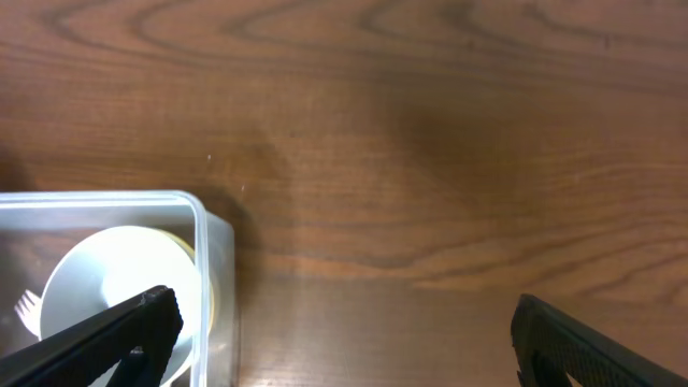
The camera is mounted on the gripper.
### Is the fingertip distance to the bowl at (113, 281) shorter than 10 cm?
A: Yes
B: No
B

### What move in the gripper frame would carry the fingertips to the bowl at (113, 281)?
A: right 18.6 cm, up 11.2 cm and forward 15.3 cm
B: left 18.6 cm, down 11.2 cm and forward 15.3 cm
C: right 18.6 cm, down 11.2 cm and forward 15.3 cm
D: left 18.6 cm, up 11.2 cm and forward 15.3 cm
B

